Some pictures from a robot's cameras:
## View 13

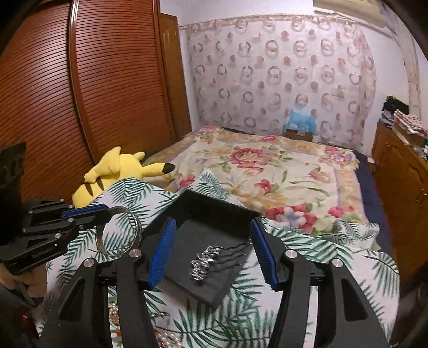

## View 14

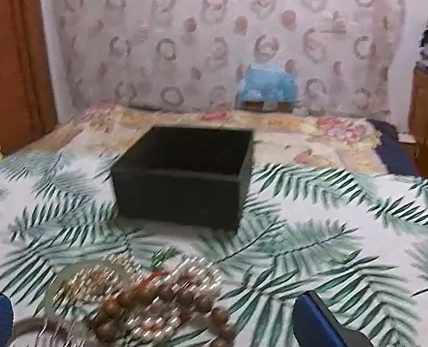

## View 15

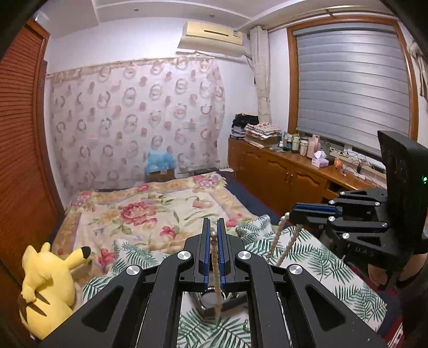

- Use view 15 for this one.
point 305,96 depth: 1516 mm
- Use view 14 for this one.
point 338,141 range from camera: 1325 mm
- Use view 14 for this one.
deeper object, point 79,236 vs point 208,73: point 208,73
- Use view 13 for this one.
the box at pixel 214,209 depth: 243 mm
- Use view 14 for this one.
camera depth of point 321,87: 2086 mm
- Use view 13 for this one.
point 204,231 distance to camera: 258 mm
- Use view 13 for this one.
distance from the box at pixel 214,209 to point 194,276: 103 mm
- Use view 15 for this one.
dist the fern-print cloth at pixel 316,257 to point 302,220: 349 mm
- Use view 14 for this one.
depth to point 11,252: 290 mm
